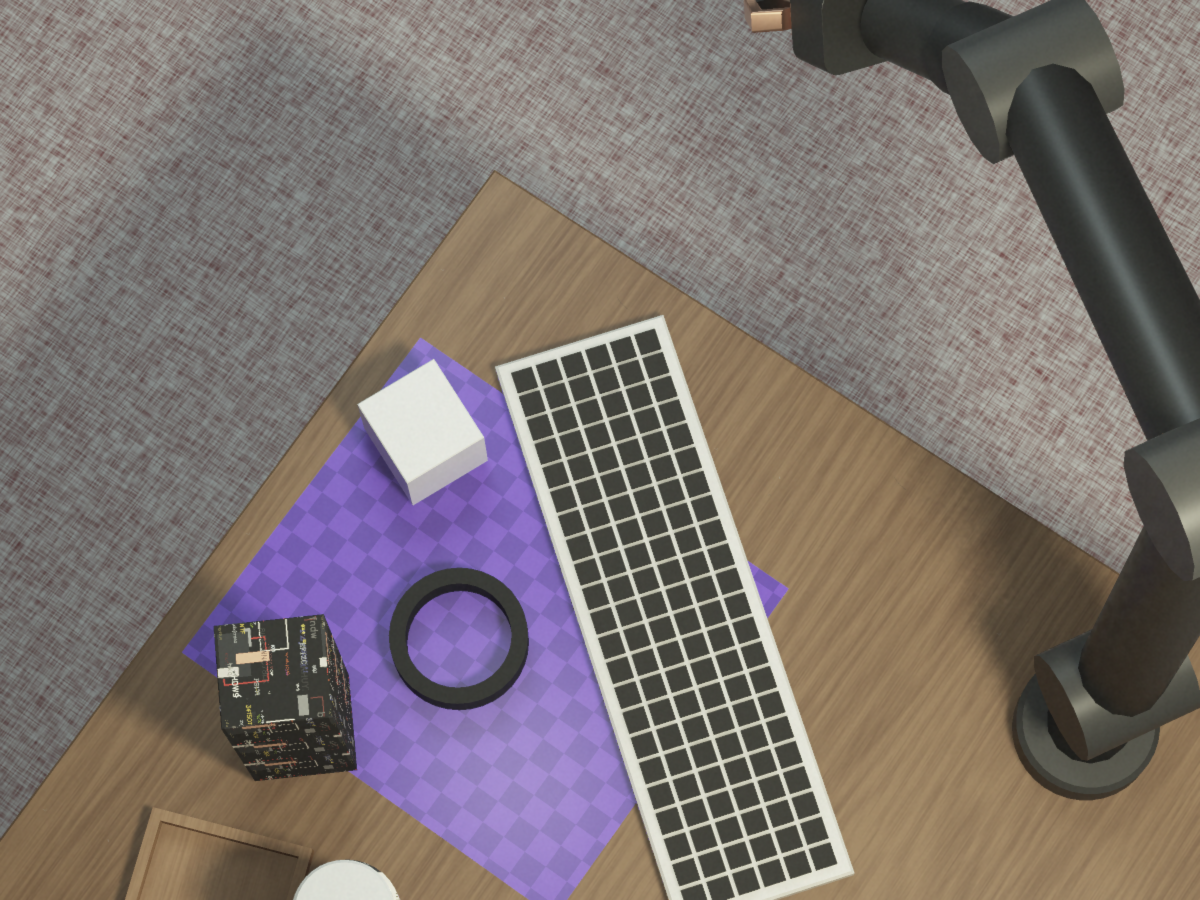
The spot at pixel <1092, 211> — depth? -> Approx. 6.1 ft.
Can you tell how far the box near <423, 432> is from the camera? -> Approx. 7.7 ft.
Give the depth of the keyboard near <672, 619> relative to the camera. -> Approx. 7.7 ft.
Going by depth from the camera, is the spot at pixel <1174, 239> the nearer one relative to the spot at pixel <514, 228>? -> No.
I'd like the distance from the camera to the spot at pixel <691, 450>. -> Approx. 7.8 ft.
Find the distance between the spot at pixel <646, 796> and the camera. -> Approx. 7.6 ft.
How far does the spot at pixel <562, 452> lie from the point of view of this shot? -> Approx. 7.8 ft.
